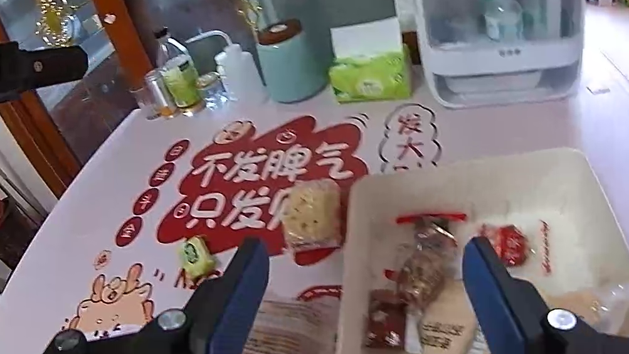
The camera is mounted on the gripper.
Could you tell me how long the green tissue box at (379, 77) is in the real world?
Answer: 13.5 cm
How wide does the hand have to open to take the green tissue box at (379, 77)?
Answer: 7.5 cm
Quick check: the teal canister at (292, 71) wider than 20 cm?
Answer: no
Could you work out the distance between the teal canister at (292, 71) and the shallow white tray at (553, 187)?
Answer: 48.3 cm
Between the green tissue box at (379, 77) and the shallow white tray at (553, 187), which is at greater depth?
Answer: the green tissue box
